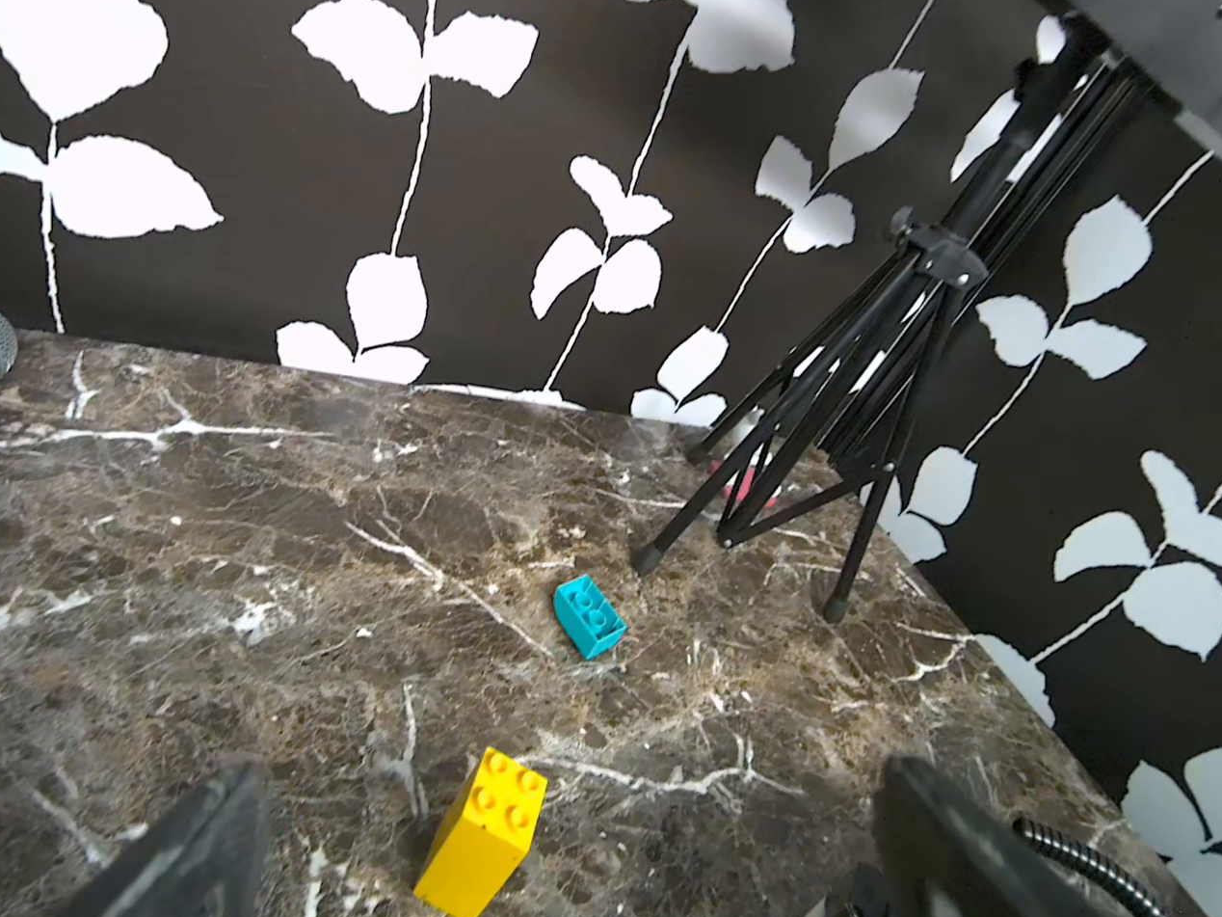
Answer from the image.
[INFO] the tall yellow lego brick at x=484, y=835 - width: 3.7 cm
[INFO] direct distance the tall yellow lego brick at x=484, y=835–the teal brick at x=588, y=618: 19.6 cm
[INFO] estimated depth of the teal brick at x=588, y=618: 45.9 cm
[INFO] the tall yellow lego brick at x=484, y=835 camera distance: 27.2 cm
